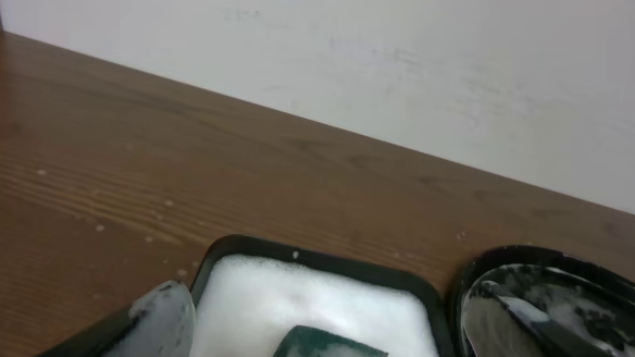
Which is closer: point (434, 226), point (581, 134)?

Point (434, 226).

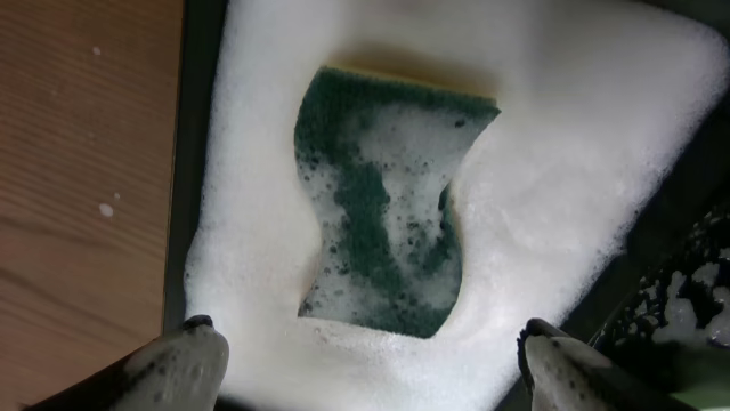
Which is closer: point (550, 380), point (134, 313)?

Point (550, 380).

